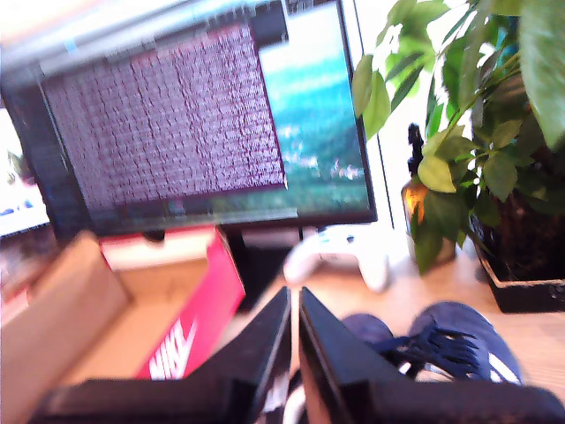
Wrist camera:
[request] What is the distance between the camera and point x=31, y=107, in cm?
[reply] Approximately 60.1 cm
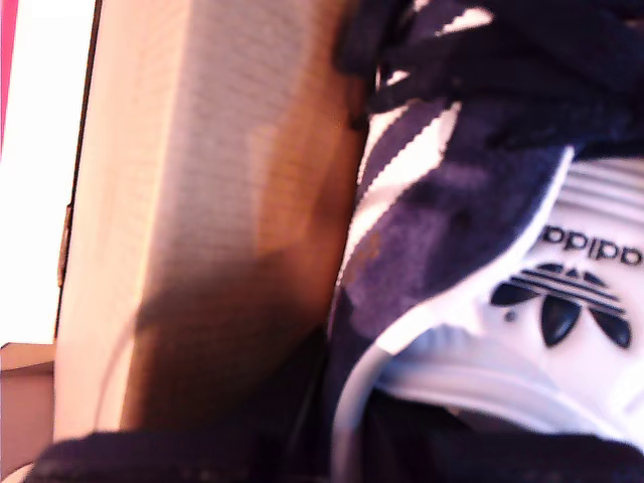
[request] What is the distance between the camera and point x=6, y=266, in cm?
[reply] Approximately 25.3 cm
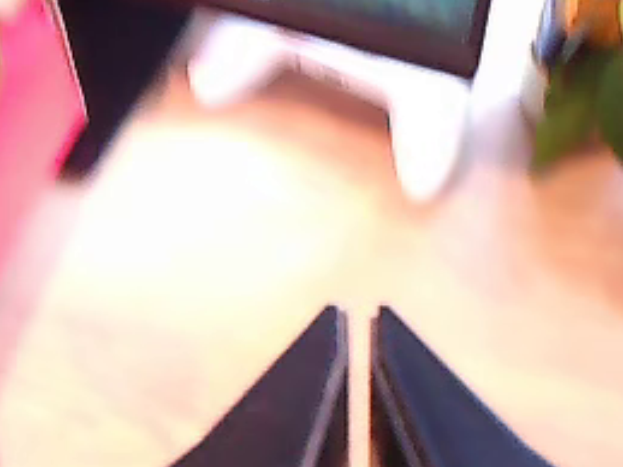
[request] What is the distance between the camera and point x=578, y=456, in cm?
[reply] Approximately 48.9 cm
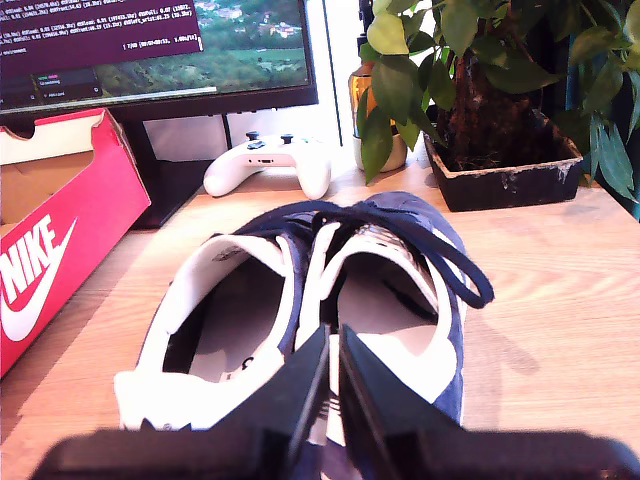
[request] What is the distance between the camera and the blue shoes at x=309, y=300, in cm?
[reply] Approximately 23.2 cm
